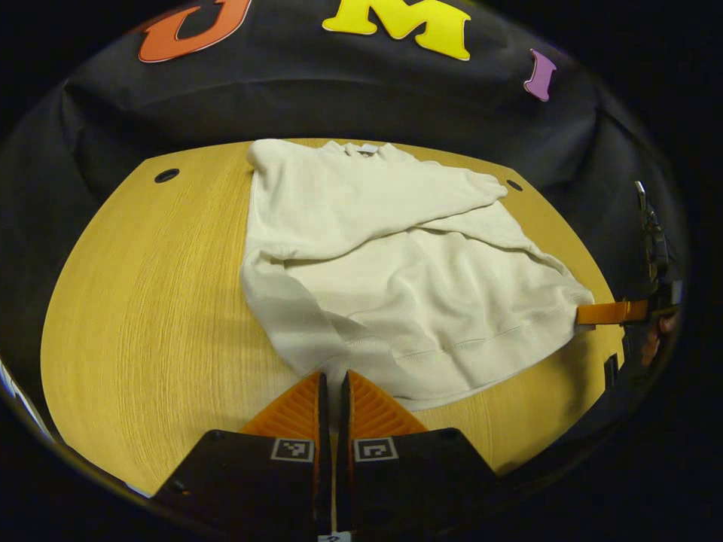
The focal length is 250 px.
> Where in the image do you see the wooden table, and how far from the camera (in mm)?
(159, 300), 153mm
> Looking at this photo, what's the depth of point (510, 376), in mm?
162
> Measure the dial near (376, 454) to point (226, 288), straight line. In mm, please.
not found
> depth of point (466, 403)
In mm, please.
149
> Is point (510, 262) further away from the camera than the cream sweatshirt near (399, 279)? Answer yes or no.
yes
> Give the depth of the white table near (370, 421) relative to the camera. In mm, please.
not visible
